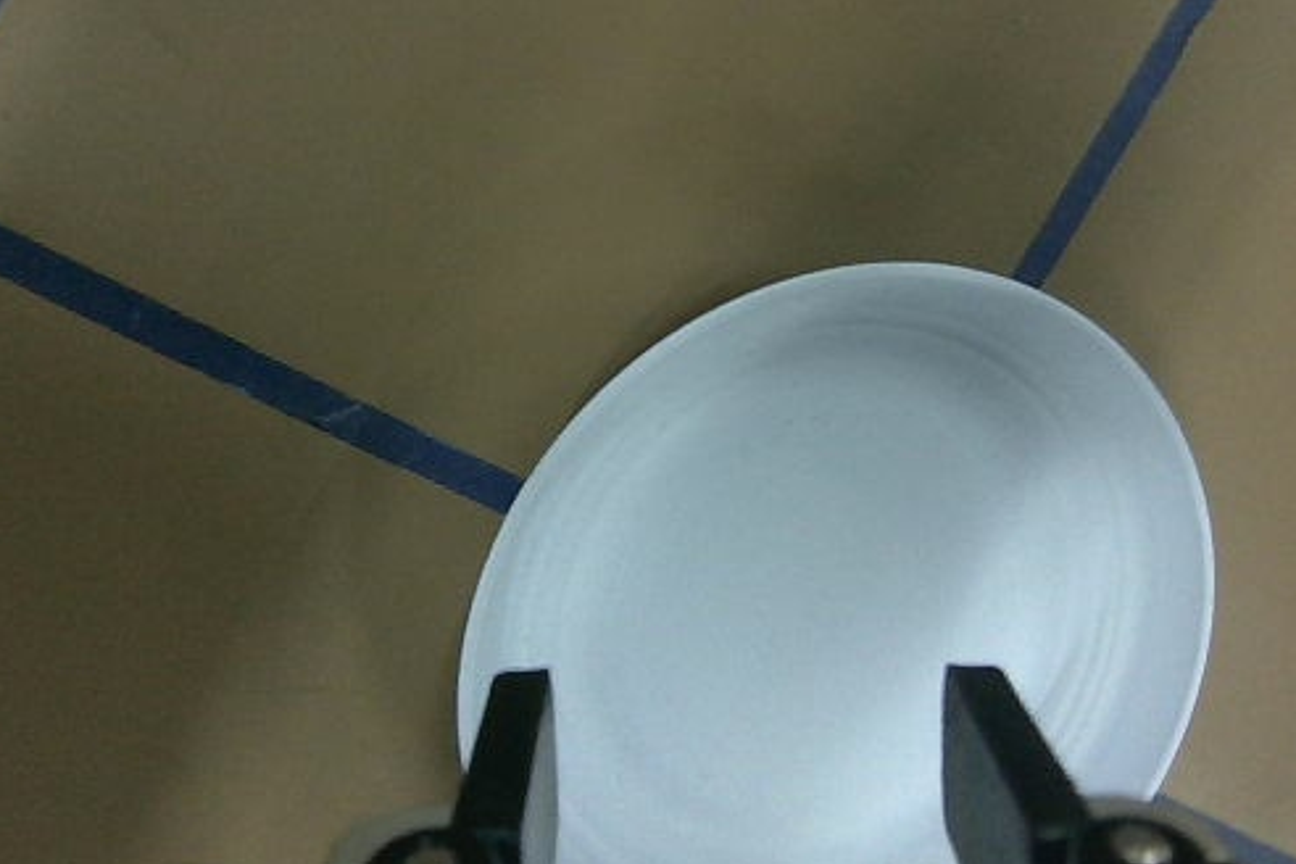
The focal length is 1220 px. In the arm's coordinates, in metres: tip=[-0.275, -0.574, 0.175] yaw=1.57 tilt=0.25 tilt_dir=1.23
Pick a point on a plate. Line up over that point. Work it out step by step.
Plate: at (857, 554)
Going straight down, the gripper lands at: (546, 392)
Gap right in the image ≈ 0.085 m
Gap up in the image ≈ -0.050 m
Image right, in the arm's axes = (cos(yaw), sin(yaw)) = (cos(1.57), sin(1.57)) = (0.001, 1.000)
Image up, in the arm's axes = (-sin(yaw), cos(yaw)) = (-1.000, 0.001)
Move = gap right * image right + gap up * image up = 0.085 * (0.001, 1.000) + (-0.050) * (-1.000, 0.001) = (0.050, 0.085) m
Goal = tip + move = (-0.275, -0.574) + (0.050, 0.085) = (-0.225, -0.489) m
Length of the move = sqrt(0.050^2 + 0.085^2) = 0.099 m
Lined up before moving (within 0.02 m)? 0.099 >= 0.02, so no
